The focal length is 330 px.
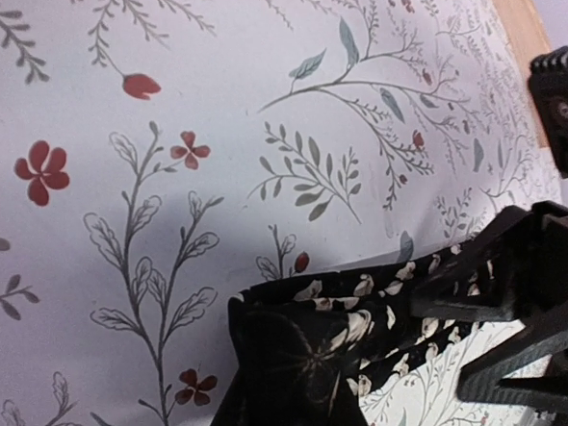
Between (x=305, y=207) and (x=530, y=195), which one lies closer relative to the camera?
(x=305, y=207)

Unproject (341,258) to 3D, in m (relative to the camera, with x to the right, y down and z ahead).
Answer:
(0.023, 0.018, 0.130)

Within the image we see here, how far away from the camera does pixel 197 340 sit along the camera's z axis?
0.095 metres

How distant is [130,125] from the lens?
88mm

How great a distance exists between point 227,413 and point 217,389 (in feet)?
0.126

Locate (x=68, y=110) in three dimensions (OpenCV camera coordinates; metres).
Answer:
(-0.062, -0.030, 0.078)

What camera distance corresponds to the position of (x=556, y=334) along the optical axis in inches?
3.01

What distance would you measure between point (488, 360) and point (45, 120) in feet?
0.508

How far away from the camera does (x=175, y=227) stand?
94mm

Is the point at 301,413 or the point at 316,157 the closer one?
the point at 301,413

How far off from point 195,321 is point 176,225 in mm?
30

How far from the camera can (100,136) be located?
0.273 ft

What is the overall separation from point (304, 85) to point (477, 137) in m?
0.176

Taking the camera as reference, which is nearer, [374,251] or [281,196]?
[281,196]

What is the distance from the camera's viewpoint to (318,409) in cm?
6.2

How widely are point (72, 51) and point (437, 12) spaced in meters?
0.267

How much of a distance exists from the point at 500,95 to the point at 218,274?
0.340 metres

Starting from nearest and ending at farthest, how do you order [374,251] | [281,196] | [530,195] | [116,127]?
1. [116,127]
2. [281,196]
3. [374,251]
4. [530,195]

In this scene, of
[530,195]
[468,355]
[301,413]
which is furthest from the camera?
[530,195]

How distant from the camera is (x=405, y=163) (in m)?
0.161

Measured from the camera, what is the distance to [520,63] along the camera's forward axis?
1.212ft

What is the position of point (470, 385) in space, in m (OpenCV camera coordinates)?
(0.062, 0.058, 0.088)

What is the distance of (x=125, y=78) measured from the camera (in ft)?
0.288
